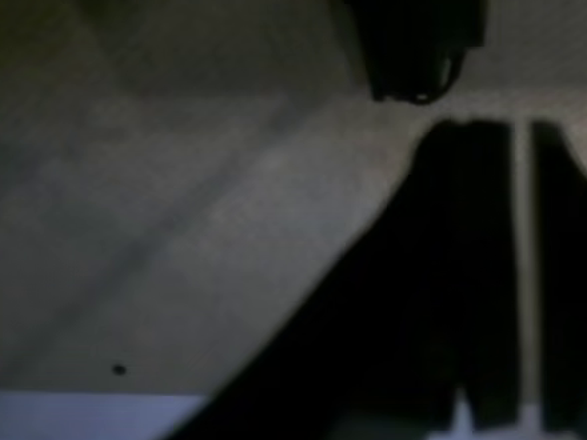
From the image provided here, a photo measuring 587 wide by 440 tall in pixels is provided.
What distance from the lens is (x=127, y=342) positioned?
3.799 ft

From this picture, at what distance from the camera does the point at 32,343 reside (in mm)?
1201

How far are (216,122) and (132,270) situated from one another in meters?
0.30

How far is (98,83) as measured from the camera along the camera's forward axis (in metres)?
0.81

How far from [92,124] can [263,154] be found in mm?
173

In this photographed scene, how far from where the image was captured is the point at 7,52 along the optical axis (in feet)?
2.64

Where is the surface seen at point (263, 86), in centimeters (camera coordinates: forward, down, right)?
(76.2, -13.1, -2.3)

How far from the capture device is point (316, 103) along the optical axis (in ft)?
2.49

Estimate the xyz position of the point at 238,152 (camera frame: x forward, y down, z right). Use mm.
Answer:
(835, -72, -51)

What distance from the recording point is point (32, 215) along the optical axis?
98.4 centimetres

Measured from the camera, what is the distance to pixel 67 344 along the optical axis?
1.19 metres

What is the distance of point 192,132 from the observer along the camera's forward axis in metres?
0.83

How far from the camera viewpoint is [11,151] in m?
0.91

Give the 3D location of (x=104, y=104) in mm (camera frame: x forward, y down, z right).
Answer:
(827, -116, -177)
